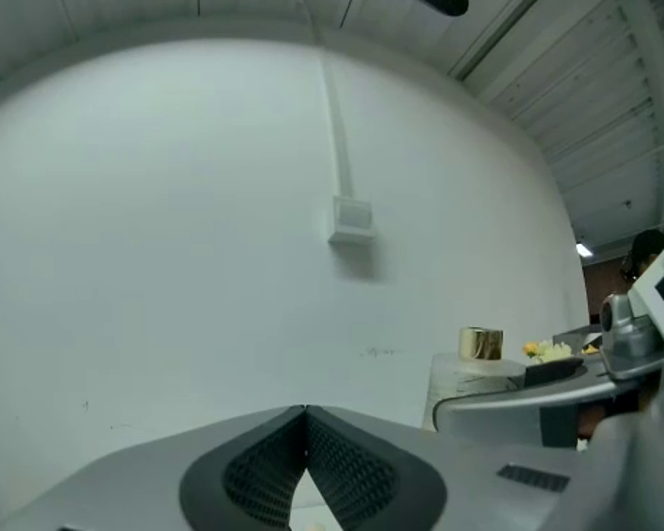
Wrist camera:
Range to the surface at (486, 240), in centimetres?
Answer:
Looks like 65.3 cm.
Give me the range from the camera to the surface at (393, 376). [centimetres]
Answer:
41.0 cm or so.
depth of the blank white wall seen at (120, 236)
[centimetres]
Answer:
30.8 cm, roughly.
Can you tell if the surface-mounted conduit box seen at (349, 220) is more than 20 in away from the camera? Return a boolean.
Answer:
false
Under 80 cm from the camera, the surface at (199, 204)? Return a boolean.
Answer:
true
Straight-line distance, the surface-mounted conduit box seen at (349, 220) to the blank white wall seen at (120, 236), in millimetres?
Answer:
roughly 450 mm
